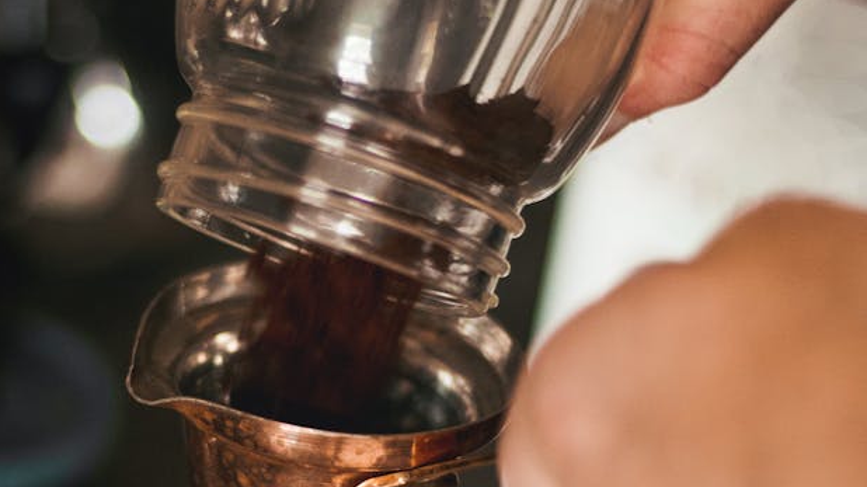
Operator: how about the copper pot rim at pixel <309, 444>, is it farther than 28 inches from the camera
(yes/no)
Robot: no
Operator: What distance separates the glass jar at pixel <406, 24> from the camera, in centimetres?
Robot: 48.6 centimetres
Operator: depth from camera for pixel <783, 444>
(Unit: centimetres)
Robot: 45.6 centimetres
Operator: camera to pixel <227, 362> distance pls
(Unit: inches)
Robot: 20.9 inches
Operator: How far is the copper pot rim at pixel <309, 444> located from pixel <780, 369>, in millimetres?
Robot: 80 millimetres
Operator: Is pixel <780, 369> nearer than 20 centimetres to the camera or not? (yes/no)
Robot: no
